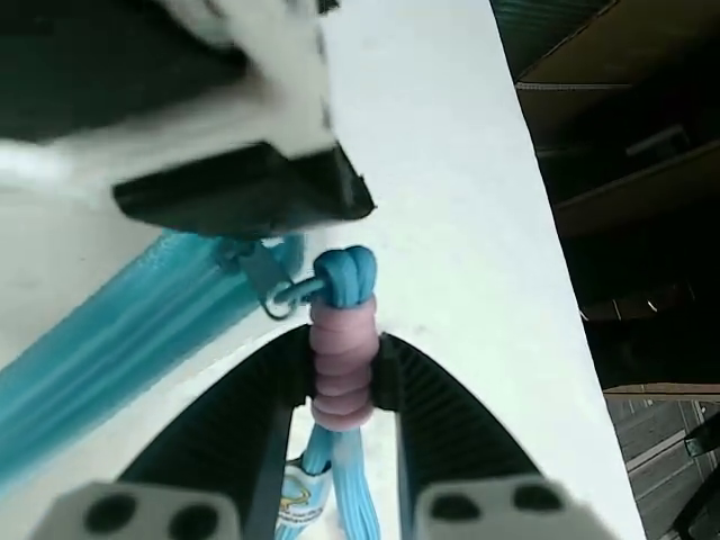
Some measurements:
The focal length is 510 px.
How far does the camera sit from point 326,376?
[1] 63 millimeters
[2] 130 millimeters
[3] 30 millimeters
2

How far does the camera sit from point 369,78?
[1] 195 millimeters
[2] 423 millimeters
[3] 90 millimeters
2

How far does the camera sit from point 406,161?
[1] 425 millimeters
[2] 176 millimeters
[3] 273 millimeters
1

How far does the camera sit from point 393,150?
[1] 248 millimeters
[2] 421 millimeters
2

